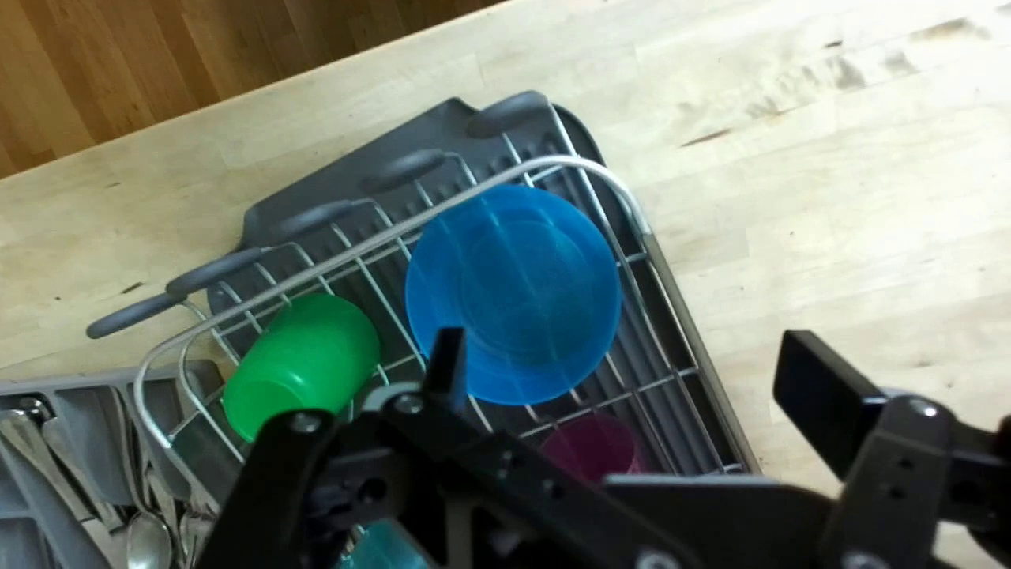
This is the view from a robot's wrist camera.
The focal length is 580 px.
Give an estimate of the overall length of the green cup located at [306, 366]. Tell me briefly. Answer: Approximately 10.3 cm.
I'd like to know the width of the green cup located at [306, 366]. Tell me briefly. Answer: The green cup located at [306, 366]: about 6.5 cm.
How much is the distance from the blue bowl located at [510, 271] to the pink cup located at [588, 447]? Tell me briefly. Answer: Best guess: 14.1 cm.
